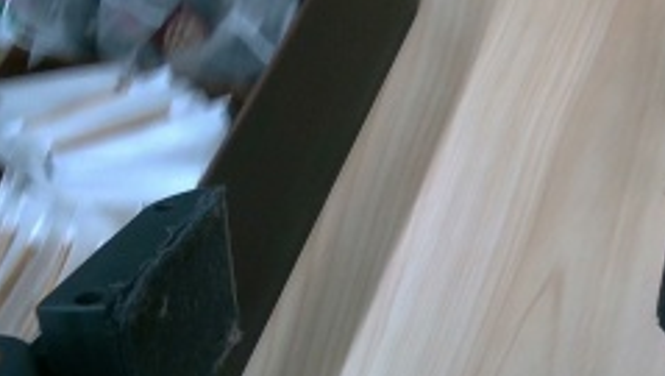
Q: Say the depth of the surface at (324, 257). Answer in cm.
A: 21.5 centimetres
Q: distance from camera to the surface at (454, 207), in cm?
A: 20.8 centimetres
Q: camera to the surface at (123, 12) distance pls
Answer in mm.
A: 219 millimetres
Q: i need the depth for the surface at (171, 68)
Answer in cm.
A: 21.0 centimetres
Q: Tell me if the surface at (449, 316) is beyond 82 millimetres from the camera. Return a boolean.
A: true
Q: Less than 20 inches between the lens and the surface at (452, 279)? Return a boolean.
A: true
